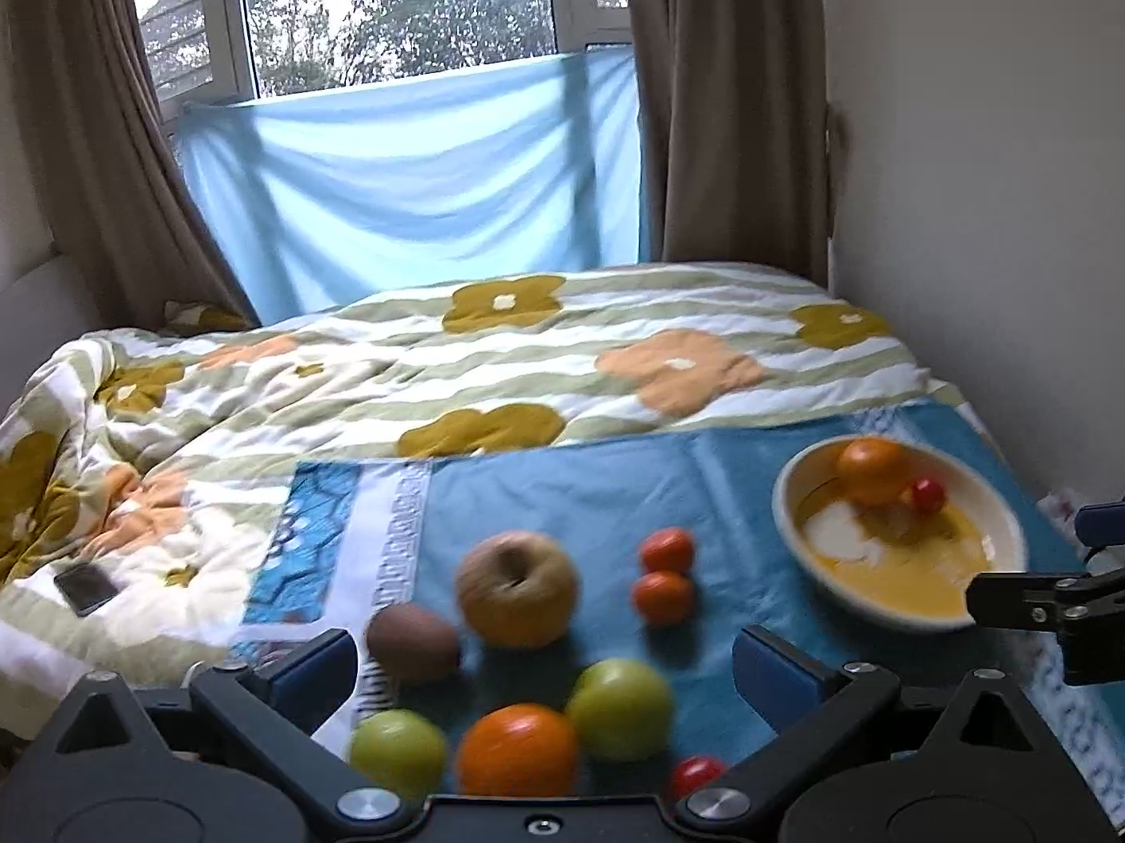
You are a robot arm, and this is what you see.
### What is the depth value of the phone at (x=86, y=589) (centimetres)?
69.7 cm.

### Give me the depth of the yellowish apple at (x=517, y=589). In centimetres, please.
32.8 cm.

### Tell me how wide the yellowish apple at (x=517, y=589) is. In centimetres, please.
7.1 cm.

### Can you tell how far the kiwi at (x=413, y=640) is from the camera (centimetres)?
33.3 cm.

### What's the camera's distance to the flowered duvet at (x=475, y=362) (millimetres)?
1089 mm.

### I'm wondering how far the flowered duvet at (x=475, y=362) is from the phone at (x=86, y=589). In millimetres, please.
794 mm.

